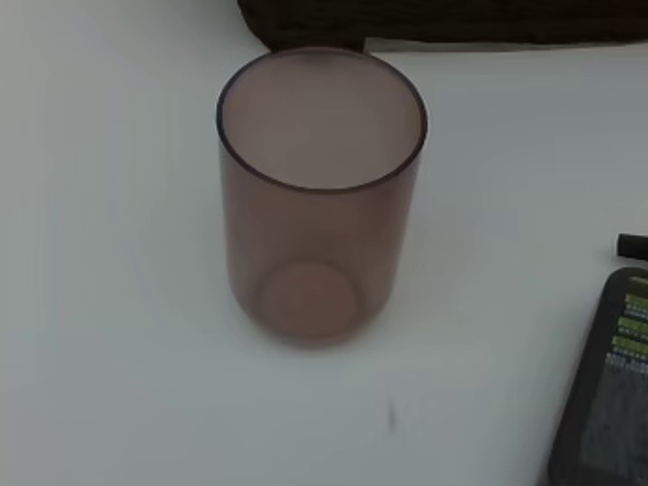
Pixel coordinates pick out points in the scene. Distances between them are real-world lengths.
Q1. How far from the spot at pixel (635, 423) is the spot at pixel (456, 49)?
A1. 8.8 in.

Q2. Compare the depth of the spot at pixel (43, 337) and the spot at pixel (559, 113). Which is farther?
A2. The spot at pixel (559, 113).

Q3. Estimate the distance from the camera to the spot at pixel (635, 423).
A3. 15.0 in.

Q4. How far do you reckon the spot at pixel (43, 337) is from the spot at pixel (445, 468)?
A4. 6.3 in.

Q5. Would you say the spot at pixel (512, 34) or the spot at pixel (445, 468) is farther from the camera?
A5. The spot at pixel (512, 34).

